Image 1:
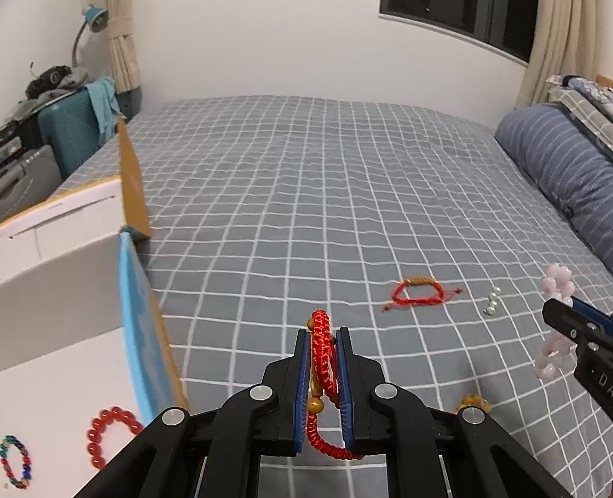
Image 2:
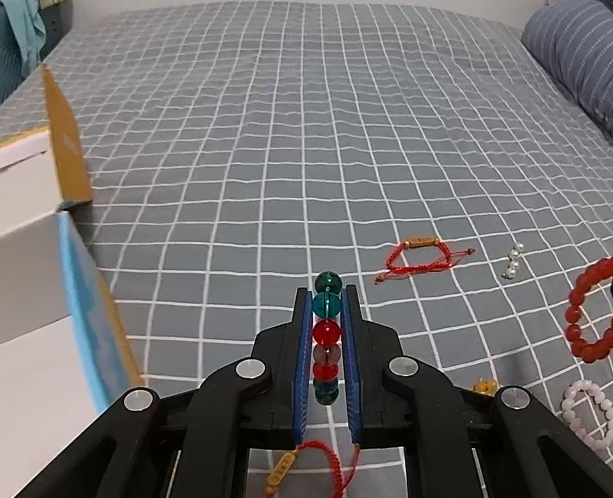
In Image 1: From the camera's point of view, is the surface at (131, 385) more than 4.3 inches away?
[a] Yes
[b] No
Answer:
[a]
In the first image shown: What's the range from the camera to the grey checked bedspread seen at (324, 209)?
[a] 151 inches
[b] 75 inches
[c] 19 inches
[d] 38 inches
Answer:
[c]
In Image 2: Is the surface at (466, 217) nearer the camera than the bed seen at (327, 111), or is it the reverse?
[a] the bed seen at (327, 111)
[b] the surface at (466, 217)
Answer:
[b]
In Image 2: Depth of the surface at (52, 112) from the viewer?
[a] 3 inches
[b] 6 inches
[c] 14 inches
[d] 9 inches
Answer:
[d]
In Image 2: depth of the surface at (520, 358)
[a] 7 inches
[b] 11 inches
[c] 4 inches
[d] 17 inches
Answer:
[b]
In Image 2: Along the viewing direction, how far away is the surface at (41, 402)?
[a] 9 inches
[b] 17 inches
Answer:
[a]
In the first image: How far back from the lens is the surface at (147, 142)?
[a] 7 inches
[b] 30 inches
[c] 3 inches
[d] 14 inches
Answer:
[b]
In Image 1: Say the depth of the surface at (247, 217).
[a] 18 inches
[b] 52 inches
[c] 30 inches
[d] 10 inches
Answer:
[a]
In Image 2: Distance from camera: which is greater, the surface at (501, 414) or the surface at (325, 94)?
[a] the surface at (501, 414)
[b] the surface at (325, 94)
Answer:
[b]
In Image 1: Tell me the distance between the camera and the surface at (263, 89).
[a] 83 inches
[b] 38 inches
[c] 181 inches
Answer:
[b]
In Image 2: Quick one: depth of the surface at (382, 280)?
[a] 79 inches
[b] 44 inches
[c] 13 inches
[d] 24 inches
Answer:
[c]
